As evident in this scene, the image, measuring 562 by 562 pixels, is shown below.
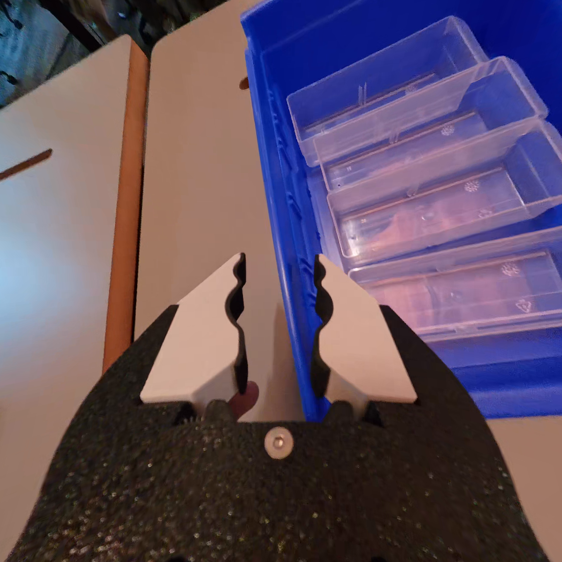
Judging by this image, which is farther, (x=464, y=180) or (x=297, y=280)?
(x=464, y=180)

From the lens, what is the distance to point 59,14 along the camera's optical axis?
4.470 ft

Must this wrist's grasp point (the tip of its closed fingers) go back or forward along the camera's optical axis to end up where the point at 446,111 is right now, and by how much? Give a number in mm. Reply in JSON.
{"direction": "forward", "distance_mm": 49}

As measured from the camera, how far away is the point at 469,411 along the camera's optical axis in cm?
6.0

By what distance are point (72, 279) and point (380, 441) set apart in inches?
14.80

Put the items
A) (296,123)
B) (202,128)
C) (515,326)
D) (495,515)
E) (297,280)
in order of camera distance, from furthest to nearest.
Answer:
1. (202,128)
2. (296,123)
3. (515,326)
4. (297,280)
5. (495,515)

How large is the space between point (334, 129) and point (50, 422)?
0.417 meters

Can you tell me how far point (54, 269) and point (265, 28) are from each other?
1.193 feet

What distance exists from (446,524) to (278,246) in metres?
0.110

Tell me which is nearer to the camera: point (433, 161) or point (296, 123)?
point (433, 161)

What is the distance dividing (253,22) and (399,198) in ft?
0.583

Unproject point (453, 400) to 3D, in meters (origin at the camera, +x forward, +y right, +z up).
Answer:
(0.062, 0.045, -0.031)

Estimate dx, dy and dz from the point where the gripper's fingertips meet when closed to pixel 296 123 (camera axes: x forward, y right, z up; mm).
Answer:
(92, 16, 148)

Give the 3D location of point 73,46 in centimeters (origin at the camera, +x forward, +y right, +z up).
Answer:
(207.3, -182.1, 206.0)

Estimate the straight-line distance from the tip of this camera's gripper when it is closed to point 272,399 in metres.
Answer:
0.134

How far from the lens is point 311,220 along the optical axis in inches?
8.27

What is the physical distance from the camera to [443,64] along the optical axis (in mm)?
207

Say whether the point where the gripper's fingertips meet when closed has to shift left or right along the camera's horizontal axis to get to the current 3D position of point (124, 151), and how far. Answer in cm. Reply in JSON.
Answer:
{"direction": "left", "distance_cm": 21.1}

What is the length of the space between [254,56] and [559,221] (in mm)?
248

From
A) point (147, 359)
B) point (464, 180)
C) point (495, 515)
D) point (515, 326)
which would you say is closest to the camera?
point (495, 515)

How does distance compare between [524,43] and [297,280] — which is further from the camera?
[524,43]

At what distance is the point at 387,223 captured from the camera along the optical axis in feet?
0.677

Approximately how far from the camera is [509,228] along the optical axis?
178 millimetres

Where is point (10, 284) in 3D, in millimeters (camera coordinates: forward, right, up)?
(338, -388, -6)

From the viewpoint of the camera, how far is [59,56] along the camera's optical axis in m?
2.122

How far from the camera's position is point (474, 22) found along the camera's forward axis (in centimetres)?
19.1

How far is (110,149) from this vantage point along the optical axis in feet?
1.059
